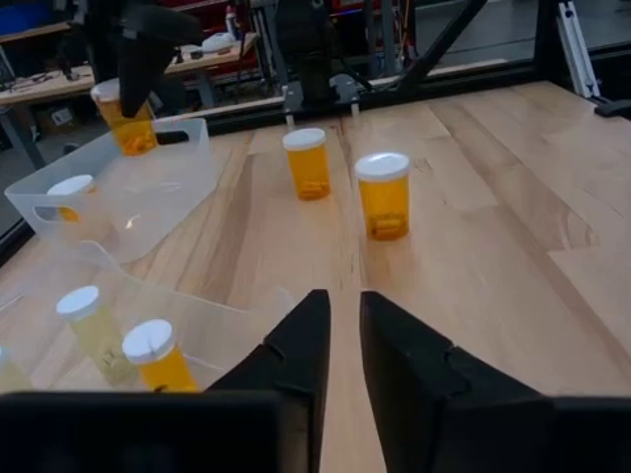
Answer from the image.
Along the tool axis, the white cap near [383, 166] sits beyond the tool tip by 25.7 cm.
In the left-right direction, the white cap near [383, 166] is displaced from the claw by 4.8 cm right.
